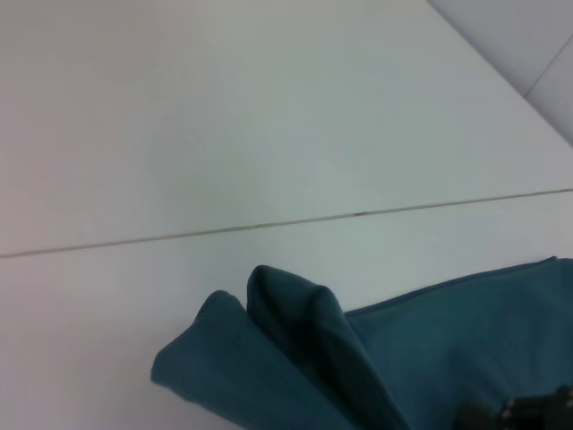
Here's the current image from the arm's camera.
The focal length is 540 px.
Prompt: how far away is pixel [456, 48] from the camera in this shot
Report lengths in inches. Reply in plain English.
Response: The distance between the lens and pixel [456, 48] is 35.5 inches.

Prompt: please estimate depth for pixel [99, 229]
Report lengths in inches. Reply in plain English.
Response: The depth of pixel [99, 229] is 15.4 inches.

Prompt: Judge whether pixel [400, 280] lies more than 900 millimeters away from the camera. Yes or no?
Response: No.

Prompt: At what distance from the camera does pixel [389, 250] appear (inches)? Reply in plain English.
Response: Pixel [389, 250] sits 19.4 inches from the camera.

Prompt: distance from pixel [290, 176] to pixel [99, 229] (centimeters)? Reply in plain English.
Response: distance from pixel [290, 176] to pixel [99, 229] is roughly 18.9 centimeters

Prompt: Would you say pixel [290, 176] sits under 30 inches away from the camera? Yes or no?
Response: Yes.

